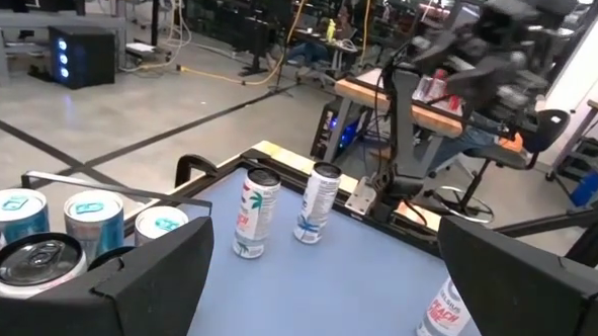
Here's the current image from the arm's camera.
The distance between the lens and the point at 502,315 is 79 millimeters.
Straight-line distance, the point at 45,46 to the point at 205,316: 3216 millimeters.
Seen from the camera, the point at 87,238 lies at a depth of 335 millimeters.
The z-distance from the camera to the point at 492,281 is 82 millimeters.
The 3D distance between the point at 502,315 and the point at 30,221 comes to 373 millimeters.
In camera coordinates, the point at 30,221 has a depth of 299 millimeters.
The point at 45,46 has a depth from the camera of 2689 millimeters.
